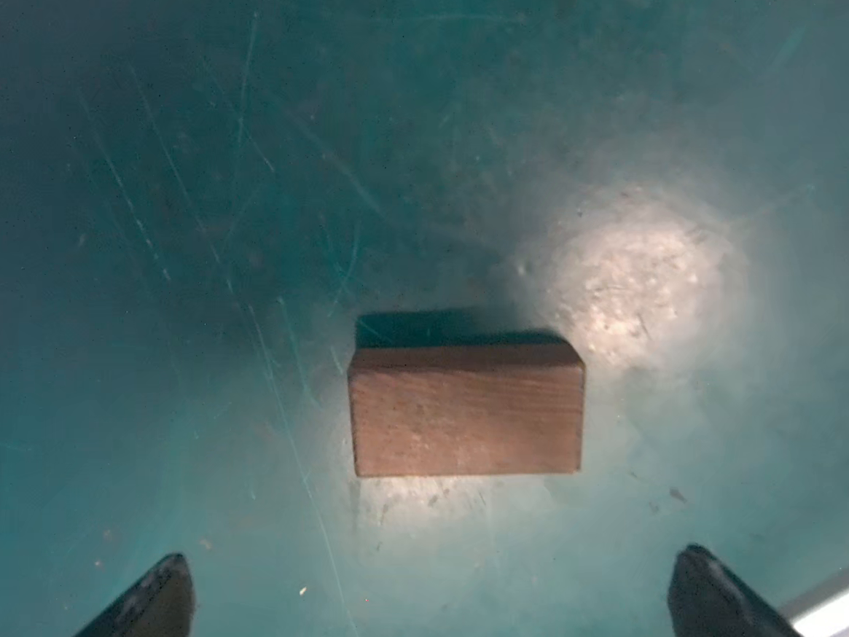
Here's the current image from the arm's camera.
Q: the move, not forward, that aims the claw at the brown block? Round it. Reply in plain English.
A: Needs 1 cm right and 0 cm up to point at the brown block.
Q: How far does the brown block lie from the point of view of this shot? Round it. Reply in plain English.
A: Roughly 13 cm.
